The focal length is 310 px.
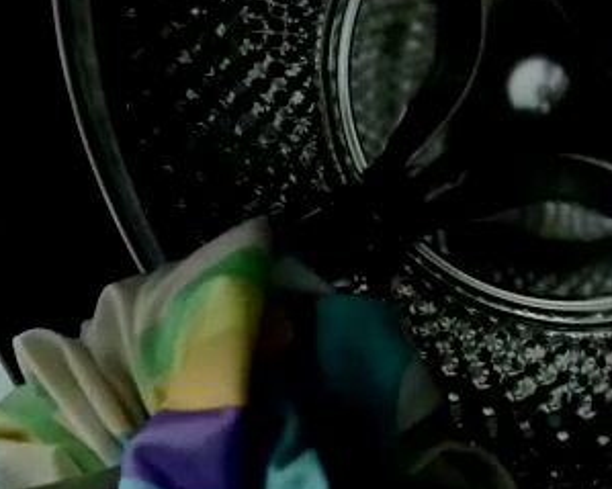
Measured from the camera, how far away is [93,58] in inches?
5.07

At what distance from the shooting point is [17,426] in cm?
7.9

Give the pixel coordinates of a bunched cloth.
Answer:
(213, 451)

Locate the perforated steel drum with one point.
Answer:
(559, 103)

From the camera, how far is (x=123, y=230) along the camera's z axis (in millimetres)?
150

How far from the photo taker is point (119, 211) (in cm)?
15.0
